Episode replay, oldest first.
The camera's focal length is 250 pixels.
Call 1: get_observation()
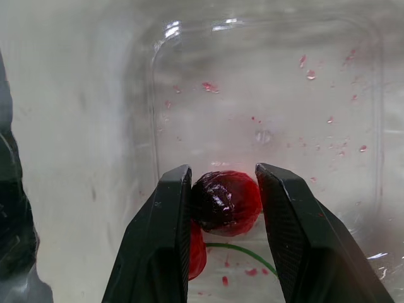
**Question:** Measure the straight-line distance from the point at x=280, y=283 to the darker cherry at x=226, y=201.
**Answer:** about 3.1 cm

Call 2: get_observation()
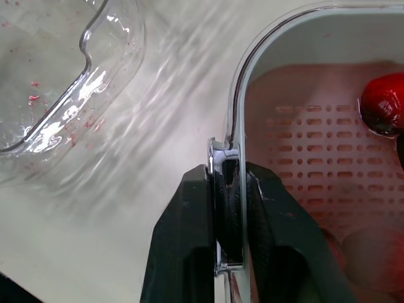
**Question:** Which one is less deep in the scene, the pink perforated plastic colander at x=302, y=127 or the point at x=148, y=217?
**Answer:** the pink perforated plastic colander at x=302, y=127

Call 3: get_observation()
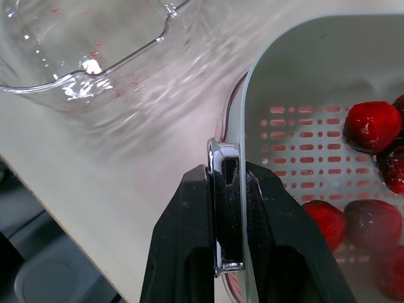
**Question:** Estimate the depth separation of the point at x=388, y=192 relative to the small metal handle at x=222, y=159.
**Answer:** about 6.7 cm

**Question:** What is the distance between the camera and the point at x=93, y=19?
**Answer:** about 21.0 cm

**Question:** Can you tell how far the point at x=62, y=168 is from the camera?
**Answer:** about 19.9 cm

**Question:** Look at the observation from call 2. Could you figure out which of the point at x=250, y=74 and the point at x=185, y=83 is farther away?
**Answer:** the point at x=185, y=83

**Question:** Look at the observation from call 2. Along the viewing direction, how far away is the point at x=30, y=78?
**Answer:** about 17.4 cm

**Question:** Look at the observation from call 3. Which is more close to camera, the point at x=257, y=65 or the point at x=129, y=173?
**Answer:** the point at x=257, y=65

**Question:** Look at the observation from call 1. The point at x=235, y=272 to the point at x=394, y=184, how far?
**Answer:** about 8.5 cm

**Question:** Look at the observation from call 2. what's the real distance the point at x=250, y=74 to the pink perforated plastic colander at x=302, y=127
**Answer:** about 6.4 cm

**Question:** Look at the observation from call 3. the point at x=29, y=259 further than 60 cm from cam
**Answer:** no

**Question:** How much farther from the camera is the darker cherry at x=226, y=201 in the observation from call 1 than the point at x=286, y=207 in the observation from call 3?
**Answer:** 2.7 cm

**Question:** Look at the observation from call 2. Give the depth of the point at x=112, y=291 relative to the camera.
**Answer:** about 17.3 cm

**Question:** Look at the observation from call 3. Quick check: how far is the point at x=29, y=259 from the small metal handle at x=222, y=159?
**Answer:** about 35.1 cm

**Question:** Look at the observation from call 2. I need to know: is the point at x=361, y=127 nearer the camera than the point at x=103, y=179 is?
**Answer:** yes

